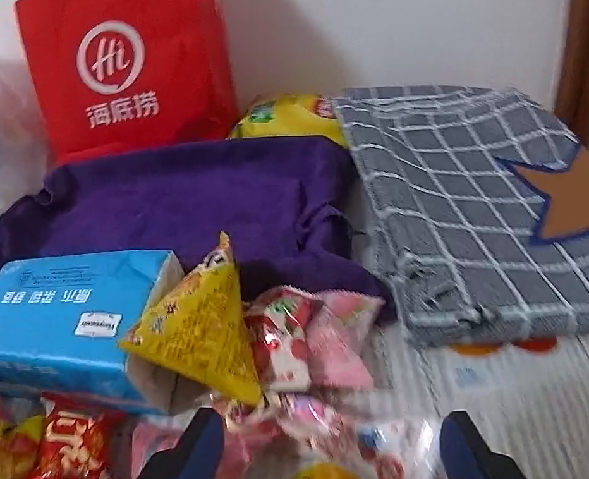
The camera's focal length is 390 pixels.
Between pixel (246, 151) and pixel (198, 447), which is nearer the lens?

pixel (198, 447)

Farther one, pixel (93, 74) or pixel (491, 297)?

pixel (93, 74)

Pixel (488, 376) is how far from the camera?

approximately 19.8 cm

Compute the depth of pixel (566, 68) in camera coordinates.

approximately 42.6 cm

Work out how far pixel (117, 284) is from the camera's viewpoint.

approximately 20.1 cm

What distance separates pixel (566, 68) from pixel (117, 284)?

approximately 60.3 cm

I'd like to know the distance between pixel (246, 151) and pixel (93, 74).

approximately 20.5 cm

